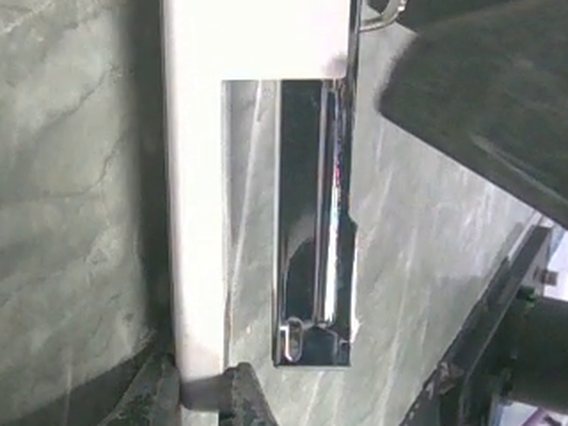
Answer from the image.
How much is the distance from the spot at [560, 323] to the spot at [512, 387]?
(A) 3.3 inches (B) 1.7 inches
(B)
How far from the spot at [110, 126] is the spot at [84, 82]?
0.4 inches
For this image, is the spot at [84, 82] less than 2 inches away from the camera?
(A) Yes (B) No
(B)
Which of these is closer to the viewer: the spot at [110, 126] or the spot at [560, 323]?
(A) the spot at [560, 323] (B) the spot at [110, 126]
(B)
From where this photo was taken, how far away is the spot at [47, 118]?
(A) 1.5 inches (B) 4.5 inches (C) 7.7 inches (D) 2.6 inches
(B)
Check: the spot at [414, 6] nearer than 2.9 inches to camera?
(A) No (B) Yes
(A)
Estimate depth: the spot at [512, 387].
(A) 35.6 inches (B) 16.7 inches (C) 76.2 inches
(B)
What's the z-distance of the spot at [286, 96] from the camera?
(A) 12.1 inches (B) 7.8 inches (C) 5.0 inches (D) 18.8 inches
(C)
